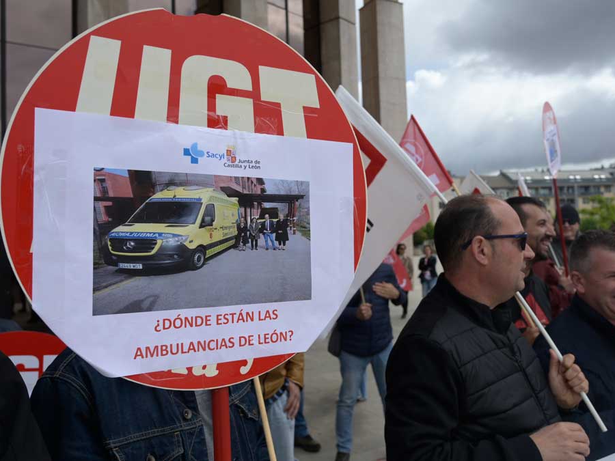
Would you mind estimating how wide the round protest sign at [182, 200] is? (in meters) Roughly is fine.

About 0.51 meters

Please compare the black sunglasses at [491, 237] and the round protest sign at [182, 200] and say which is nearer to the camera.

The round protest sign

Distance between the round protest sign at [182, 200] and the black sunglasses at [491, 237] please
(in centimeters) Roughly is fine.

About 68 centimeters

